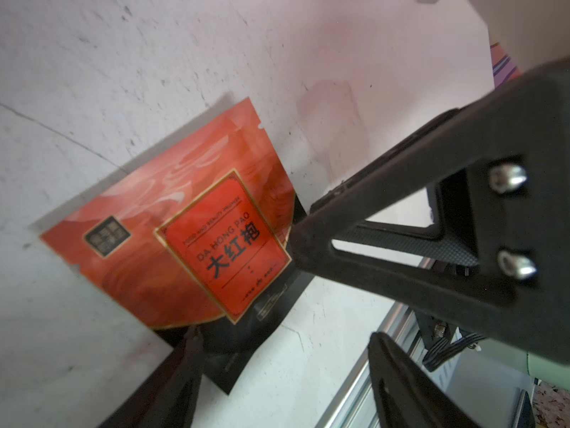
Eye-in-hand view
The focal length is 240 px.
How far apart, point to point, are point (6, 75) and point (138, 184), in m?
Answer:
Approximately 0.041 metres
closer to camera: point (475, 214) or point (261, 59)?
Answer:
Point (475, 214)
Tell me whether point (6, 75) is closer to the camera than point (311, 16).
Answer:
Yep
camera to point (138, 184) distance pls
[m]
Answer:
Approximately 0.083 metres
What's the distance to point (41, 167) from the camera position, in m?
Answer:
Approximately 0.070 metres
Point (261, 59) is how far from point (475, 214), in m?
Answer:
Approximately 0.106 metres
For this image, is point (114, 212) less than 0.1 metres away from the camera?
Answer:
Yep
